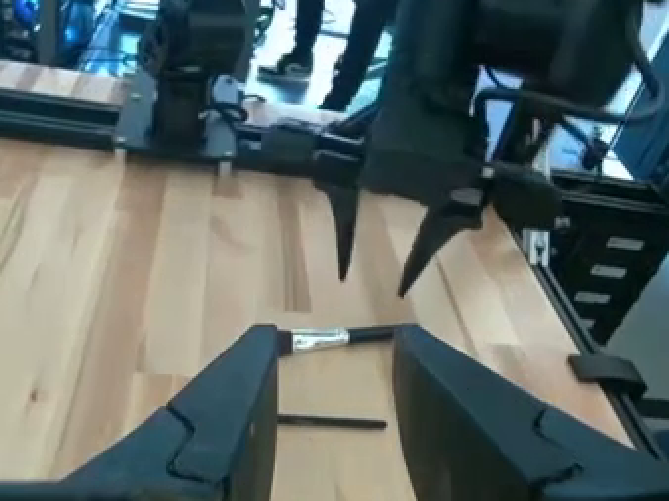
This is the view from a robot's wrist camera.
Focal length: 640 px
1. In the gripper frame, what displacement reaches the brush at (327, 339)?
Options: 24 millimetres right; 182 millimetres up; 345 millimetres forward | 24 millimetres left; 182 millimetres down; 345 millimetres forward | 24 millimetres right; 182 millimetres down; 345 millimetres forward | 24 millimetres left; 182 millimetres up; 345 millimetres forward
24 millimetres right; 182 millimetres down; 345 millimetres forward
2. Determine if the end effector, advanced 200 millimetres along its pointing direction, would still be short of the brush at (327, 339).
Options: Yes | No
Yes
